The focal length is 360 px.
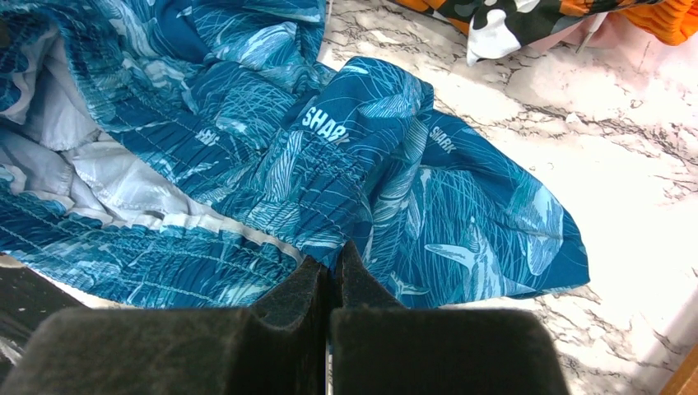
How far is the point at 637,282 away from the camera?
0.24 meters

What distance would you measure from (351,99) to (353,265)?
3.08 inches

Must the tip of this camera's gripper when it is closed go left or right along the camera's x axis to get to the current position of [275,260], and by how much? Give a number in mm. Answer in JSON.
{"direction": "left", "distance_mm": 33}

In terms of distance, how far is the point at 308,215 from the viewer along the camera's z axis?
13.2 centimetres

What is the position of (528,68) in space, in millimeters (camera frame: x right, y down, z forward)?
(127, -94, 254)

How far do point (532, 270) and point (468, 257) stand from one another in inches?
1.50

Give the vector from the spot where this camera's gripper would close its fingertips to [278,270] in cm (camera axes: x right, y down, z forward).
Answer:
(-3.1, 1.7, 3.0)

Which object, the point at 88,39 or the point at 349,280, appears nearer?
the point at 349,280

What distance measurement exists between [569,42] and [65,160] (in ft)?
1.18

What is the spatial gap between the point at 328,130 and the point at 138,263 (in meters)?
0.14

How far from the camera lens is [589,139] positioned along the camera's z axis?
249 mm

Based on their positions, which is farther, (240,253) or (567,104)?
(567,104)

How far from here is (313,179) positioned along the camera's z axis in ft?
0.46

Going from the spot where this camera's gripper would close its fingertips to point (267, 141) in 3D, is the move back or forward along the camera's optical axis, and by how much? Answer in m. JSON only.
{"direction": "forward", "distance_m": 0.042}

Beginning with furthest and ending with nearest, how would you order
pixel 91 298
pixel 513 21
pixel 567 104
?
1. pixel 91 298
2. pixel 567 104
3. pixel 513 21

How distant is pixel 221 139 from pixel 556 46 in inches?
9.33

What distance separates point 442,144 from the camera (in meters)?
0.24

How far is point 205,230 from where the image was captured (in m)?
0.20

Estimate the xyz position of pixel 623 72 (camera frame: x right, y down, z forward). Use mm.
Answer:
(191, -89, 247)

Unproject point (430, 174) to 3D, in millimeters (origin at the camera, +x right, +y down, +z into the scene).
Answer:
(51, -16, 230)

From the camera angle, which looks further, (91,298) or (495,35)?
(91,298)

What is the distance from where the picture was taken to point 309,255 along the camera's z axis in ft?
0.40

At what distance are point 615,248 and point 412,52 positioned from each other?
0.657ft

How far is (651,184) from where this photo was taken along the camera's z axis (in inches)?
9.65

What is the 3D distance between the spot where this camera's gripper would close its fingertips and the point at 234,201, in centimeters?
5.3

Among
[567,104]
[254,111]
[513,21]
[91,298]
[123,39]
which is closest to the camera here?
[513,21]

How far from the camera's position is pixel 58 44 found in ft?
0.75
